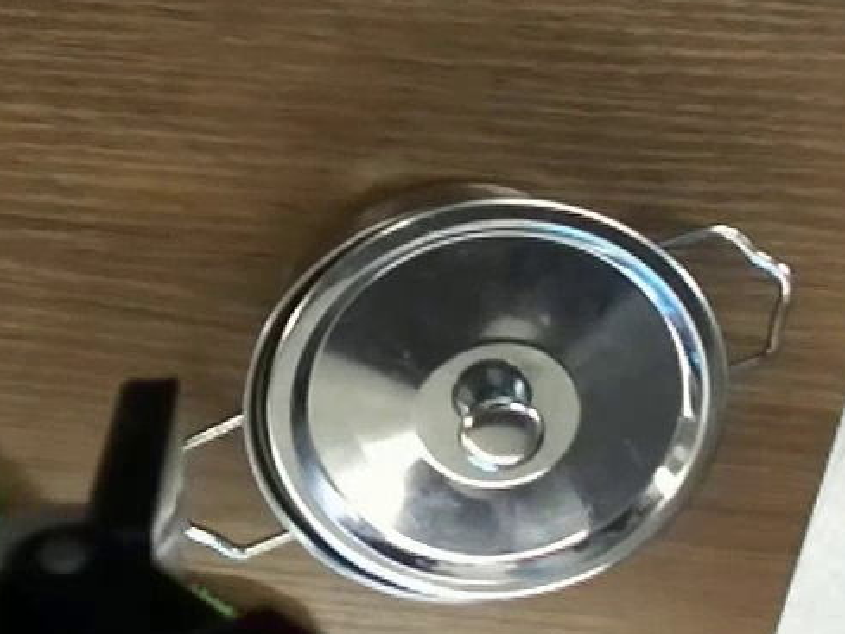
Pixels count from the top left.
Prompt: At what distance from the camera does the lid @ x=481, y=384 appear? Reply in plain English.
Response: Looks like 0.292 meters.

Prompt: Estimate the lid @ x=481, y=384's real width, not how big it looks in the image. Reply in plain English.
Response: Close to 0.109 meters.

